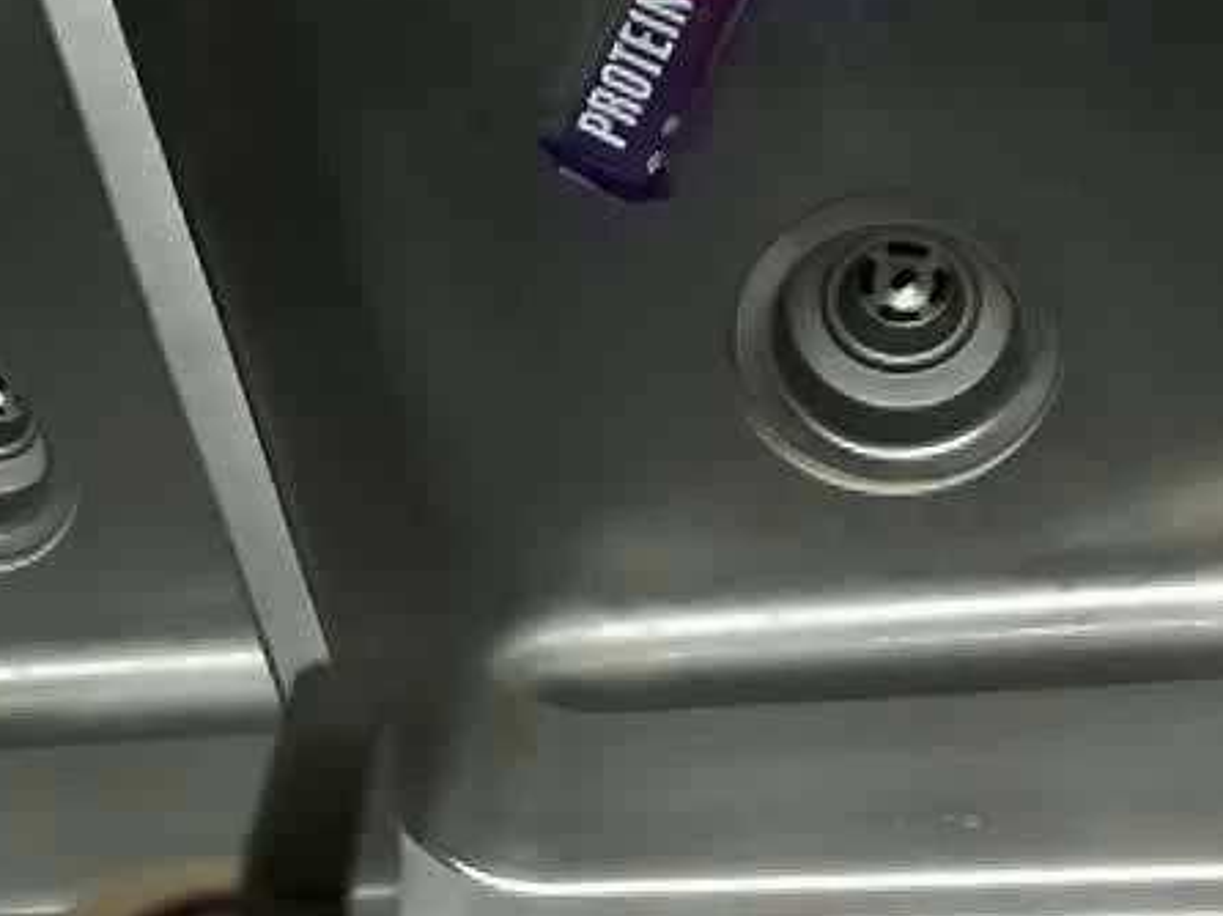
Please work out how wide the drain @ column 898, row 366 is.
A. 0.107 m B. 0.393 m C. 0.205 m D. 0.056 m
A
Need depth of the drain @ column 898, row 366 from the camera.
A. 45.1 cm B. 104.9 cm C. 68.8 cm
C
